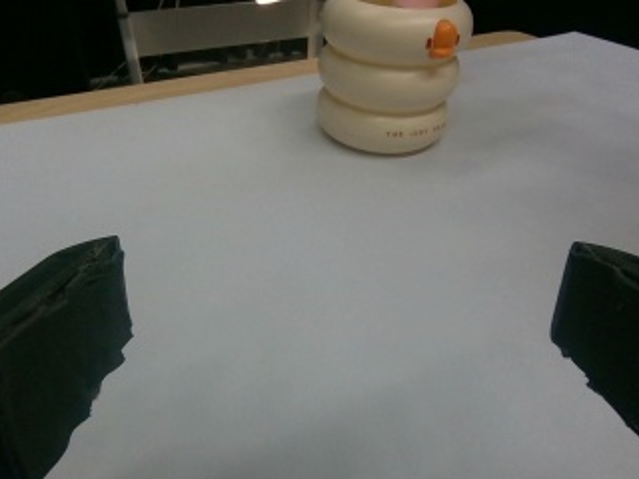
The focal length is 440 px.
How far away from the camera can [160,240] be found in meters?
0.24

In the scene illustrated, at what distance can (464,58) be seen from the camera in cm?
51.0

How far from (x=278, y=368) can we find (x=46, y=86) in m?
1.78

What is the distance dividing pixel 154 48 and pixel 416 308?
5.619ft

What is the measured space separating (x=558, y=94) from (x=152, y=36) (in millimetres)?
1544

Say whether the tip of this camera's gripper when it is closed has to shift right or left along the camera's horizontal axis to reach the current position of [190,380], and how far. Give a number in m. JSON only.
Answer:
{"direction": "left", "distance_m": 0.058}

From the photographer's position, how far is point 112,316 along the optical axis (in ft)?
0.26

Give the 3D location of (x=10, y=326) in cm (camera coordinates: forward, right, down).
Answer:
(5.7, -4.3, 1.2)

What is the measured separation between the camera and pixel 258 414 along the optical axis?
0.551 feet

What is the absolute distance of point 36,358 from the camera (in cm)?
6.0

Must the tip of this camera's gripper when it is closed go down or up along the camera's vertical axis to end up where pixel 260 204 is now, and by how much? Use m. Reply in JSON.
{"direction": "up", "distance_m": 0.030}

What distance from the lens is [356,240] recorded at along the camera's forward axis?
0.820 ft

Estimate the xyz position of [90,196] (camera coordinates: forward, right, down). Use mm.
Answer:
(267, -145, -27)

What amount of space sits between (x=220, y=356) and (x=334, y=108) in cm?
20.3

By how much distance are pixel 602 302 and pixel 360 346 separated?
125mm

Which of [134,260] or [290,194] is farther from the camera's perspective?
[290,194]

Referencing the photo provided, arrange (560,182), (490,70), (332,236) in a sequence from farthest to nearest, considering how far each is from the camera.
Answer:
(490,70), (560,182), (332,236)

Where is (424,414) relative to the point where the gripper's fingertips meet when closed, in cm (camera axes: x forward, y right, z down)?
(5.9, 3.7, 6.1)

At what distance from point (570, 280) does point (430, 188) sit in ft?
0.71

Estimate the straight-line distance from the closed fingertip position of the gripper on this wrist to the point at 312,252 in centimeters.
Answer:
12.7

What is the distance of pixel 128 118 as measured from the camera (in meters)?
0.35

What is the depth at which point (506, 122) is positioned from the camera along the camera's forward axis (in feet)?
1.25

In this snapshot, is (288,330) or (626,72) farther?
(626,72)

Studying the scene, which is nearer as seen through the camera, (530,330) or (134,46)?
(530,330)

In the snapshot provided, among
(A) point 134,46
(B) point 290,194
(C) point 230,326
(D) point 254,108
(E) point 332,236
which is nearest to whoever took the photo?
(C) point 230,326

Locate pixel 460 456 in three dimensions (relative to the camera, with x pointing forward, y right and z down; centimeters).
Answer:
(16.1, 5.2, 8.0)

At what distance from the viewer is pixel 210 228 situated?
25.1 centimetres
